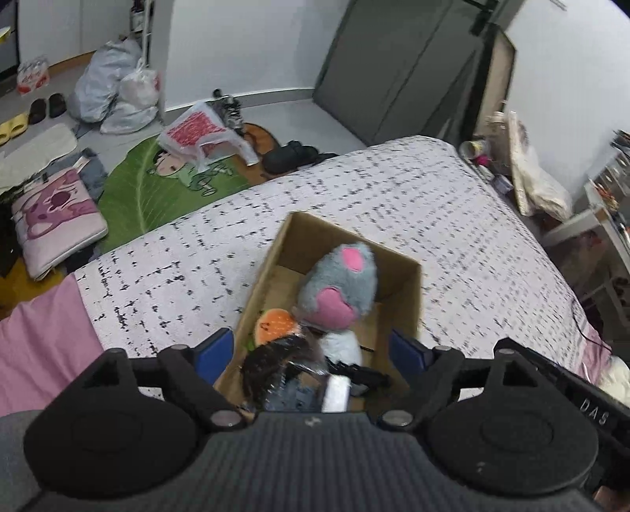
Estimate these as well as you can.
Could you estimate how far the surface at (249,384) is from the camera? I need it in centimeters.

about 23.4 cm

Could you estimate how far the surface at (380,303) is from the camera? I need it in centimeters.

about 36.0 cm

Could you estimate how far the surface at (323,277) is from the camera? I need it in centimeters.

about 27.5 cm

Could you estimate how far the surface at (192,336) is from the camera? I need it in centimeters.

about 28.1 cm

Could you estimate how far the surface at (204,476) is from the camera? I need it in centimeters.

about 4.0 cm

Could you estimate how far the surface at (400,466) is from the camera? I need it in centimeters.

about 4.5 cm

